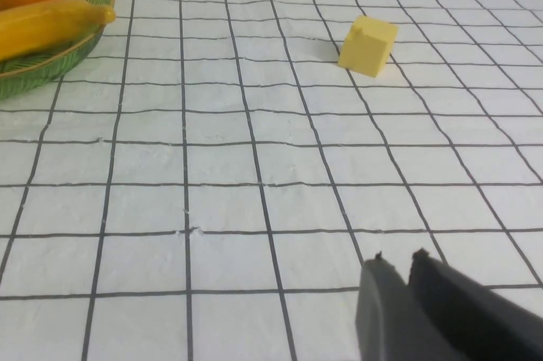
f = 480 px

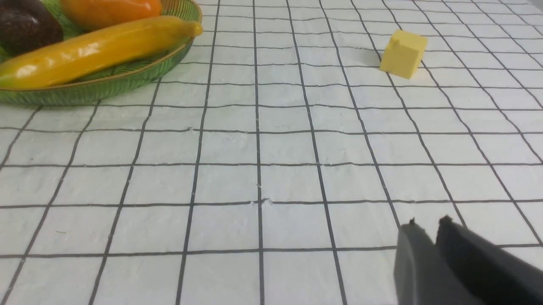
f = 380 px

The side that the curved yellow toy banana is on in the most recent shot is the left.
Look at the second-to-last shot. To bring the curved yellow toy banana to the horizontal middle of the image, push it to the right.
